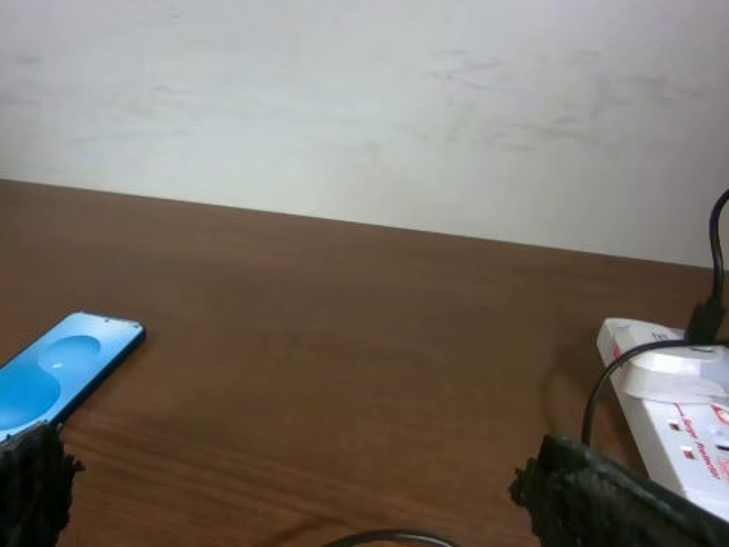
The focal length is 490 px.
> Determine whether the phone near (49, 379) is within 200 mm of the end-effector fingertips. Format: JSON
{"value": false}
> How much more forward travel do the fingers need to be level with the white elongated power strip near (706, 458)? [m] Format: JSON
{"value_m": 0.140}
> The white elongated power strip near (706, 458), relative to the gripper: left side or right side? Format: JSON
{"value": "right"}
